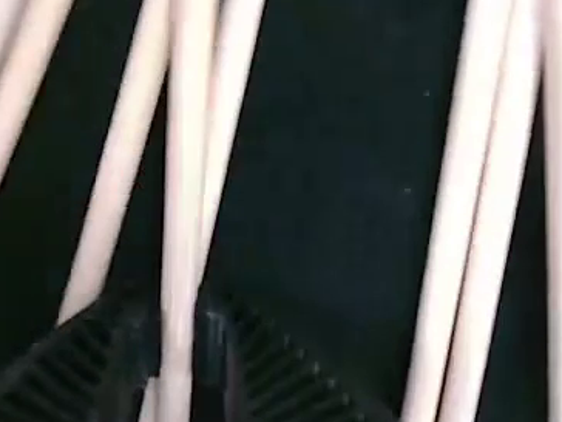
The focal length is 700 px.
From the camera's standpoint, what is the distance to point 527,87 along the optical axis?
4.30 inches

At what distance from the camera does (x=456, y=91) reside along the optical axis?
0.110 metres

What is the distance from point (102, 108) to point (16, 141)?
15 millimetres

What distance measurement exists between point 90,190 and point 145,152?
0.038 feet

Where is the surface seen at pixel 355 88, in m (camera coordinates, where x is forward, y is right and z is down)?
(0.110, 0.011, -0.019)

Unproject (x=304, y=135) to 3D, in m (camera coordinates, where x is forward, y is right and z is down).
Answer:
(0.113, 0.004, -0.012)

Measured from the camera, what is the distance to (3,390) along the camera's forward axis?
0.096m

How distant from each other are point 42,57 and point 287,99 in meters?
0.039

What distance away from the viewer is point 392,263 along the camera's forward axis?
0.400 feet

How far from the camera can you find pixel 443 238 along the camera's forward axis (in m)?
0.118

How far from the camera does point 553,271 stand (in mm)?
122

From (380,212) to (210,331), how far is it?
0.035 m

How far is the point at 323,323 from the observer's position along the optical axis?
0.126 m

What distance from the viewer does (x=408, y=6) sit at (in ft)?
0.348

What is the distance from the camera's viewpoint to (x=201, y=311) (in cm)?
11.8

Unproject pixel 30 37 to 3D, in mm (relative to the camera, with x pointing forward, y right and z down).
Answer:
(103, -38, -26)

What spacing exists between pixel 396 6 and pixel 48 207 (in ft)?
0.209

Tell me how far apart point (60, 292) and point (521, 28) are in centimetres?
8.6
